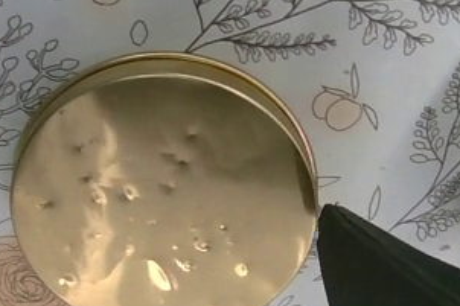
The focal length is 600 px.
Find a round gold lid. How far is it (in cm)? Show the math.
Position in the image: (165, 178)
Edge pixels: (12, 194), (314, 194)
Size in pixels = 314 − 12 = 302 px
True size ≈ 7.2 cm
Distance from the camera = focal length × true size / size in pixels = 600 × 7.2 / 302 = 14.3 cm
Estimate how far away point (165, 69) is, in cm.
13.6
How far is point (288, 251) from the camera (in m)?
0.148
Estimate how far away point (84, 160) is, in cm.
14.1
